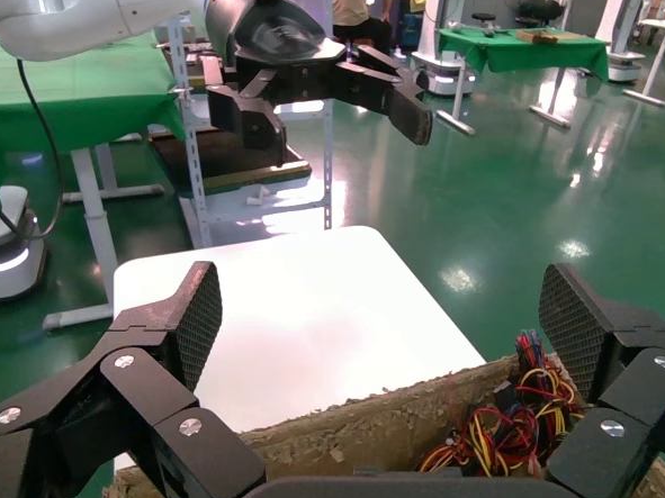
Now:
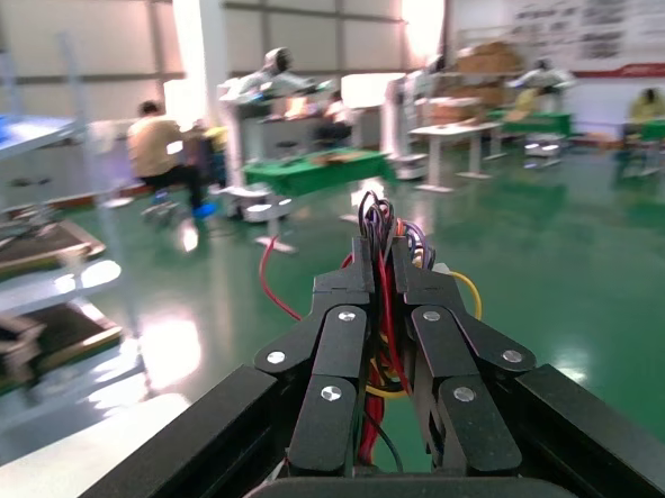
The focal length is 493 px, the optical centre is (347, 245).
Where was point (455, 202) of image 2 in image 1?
[663, 119]
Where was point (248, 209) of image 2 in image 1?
[433, 79]
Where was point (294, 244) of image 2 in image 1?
[472, 125]
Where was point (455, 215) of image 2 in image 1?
[657, 134]
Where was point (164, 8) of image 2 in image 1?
out of view
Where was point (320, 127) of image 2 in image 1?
[525, 3]
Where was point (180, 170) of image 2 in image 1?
[372, 25]
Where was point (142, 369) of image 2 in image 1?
[326, 203]
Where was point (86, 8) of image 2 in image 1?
out of view
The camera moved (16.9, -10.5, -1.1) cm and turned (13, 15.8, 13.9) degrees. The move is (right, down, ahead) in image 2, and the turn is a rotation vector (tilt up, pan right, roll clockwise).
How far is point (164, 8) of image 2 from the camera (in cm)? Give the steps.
In image 1: out of view, so can't triangulate
Estimated depth: about 494.0 cm
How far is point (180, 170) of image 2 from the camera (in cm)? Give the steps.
In image 1: (372, 25)
Lens distortion: small
With the camera's turn undone = (372, 25) rotated by (-13, -15.8, -13.9) degrees = (199, 160)
Disparity in x = 199 - 180 = 19 px
Pixels from centre = 199 - 347 = -148 px
Depth = (focal length * move right - pixels from centre * move ahead) / disparity = (493 * 16.9 - (-148) * (-1.1)) / 19 = (8331.7 - 162.8) / 19 = 8168.9 / 19 = 429.9 cm
